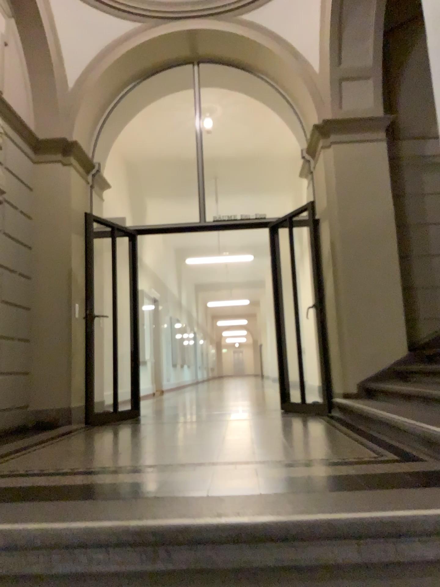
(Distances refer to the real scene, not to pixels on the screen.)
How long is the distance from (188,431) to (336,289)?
2.17 meters

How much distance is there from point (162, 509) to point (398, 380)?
3175mm

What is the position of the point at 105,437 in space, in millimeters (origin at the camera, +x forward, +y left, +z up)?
(3604, 842, -1064)

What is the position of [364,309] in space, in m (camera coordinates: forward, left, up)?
(4.93, -1.43, -0.18)

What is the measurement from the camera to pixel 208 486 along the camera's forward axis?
1.99 meters

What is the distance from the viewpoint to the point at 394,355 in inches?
191

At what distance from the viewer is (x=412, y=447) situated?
244cm

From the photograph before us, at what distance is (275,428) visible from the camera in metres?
3.67

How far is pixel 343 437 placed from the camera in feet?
10.1

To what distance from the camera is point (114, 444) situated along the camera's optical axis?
127 inches

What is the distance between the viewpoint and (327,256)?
4.99m

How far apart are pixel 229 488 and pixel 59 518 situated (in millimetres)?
643

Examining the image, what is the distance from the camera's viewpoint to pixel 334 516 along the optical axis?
59.0 inches

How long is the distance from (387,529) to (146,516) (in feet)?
2.47

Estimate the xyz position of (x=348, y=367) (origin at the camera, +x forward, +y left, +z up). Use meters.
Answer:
(4.91, -1.26, -0.74)

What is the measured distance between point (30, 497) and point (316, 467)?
4.05 ft

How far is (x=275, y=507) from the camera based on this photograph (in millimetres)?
1639
